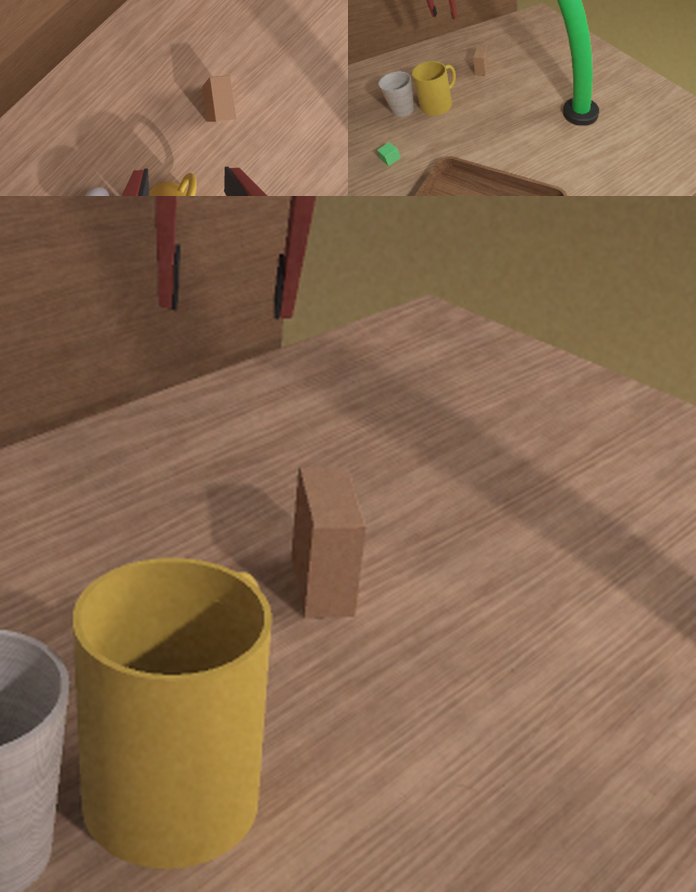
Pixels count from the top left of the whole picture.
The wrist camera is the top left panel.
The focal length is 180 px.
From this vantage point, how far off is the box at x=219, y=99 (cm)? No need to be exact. Maybe 25 cm.
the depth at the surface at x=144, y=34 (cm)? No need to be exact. Depth: 33 cm.
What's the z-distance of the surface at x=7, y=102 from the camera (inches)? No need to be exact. Around 21 in.
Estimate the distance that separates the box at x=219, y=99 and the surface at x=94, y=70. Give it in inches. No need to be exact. It's about 9 in.
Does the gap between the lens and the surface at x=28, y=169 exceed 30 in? No.
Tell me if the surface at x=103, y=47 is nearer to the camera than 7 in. No.
